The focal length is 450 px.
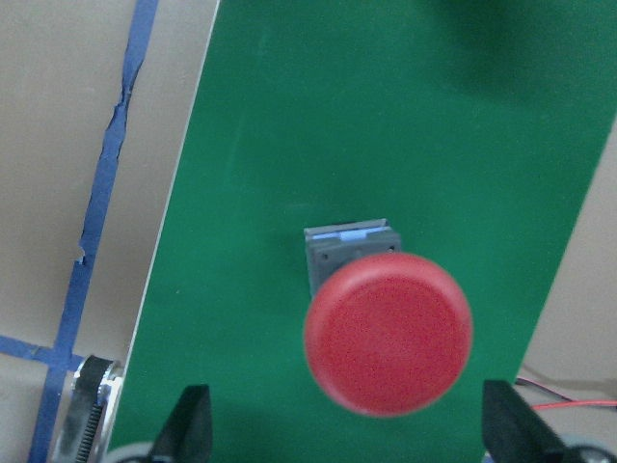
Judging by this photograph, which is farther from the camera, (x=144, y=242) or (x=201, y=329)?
(x=144, y=242)

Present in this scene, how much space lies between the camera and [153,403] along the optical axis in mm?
173

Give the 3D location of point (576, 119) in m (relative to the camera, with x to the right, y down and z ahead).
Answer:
(0.097, -0.041, 0.164)

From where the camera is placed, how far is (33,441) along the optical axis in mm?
251

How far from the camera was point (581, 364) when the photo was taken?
0.261m

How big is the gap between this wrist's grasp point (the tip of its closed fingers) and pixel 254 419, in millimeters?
42

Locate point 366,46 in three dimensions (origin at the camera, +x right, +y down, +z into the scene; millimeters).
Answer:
(20, -64, 156)

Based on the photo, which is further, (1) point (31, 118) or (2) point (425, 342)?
(1) point (31, 118)

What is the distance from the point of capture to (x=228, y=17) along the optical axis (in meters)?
0.151

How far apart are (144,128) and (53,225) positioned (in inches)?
2.73

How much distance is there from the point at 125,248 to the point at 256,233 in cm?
10.7

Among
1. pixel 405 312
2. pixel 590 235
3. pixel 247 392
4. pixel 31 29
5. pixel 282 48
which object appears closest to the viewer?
pixel 405 312

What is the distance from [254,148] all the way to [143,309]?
0.237 ft

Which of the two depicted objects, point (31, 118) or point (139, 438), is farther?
point (31, 118)

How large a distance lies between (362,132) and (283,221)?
0.141ft

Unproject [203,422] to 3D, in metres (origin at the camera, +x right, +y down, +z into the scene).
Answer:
(-0.033, 0.059, 0.138)

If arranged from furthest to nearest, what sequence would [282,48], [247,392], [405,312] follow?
[247,392], [282,48], [405,312]

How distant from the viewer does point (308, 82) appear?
0.514 ft

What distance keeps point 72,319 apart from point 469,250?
0.205m

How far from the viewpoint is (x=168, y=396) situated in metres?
0.173

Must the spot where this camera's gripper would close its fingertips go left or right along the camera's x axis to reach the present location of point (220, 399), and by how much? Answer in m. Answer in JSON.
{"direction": "left", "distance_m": 0.047}

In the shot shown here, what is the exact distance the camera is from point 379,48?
0.513ft

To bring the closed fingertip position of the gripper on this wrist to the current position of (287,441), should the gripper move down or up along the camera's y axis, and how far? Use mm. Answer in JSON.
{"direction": "down", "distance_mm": 26}

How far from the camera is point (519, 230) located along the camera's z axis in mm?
169

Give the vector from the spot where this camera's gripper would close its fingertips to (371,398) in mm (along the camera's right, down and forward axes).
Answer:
(5, -11, -36)

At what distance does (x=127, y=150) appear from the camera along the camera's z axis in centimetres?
22.9
